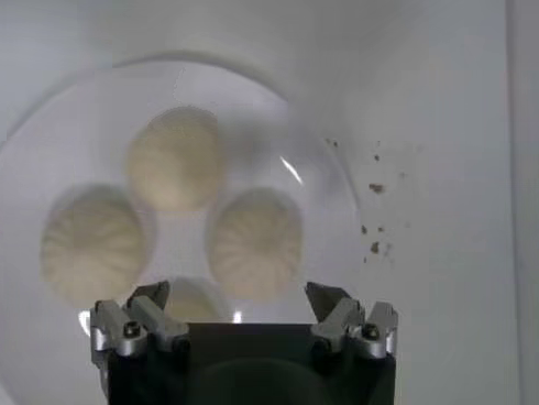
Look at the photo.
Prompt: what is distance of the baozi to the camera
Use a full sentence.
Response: Measured from the camera, the baozi is 303 mm away.

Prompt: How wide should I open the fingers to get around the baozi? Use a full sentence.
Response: Side to side, the width of the baozi is about 81 mm.

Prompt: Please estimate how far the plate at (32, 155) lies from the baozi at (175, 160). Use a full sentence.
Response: The estimated distance from the baozi to the plate is 110 mm.

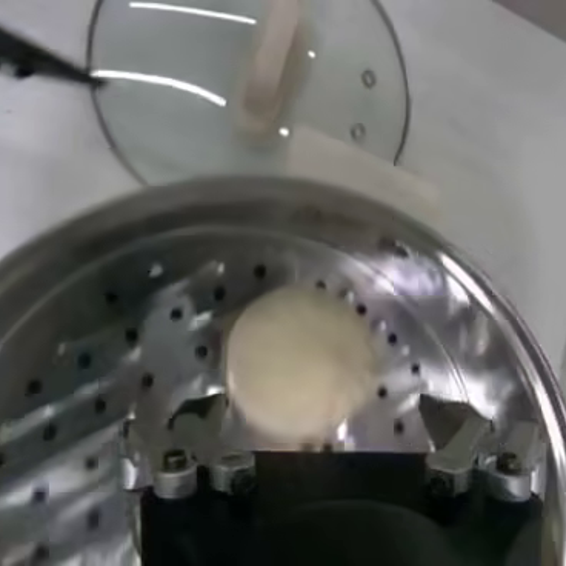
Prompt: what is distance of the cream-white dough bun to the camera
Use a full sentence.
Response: Measured from the camera, the cream-white dough bun is 233 mm away.

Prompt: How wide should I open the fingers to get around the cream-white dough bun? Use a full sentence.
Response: Side to side, the width of the cream-white dough bun is about 79 mm.

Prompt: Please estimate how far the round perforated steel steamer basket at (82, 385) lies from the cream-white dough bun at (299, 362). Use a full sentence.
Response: The estimated distance from the cream-white dough bun to the round perforated steel steamer basket is 107 mm.

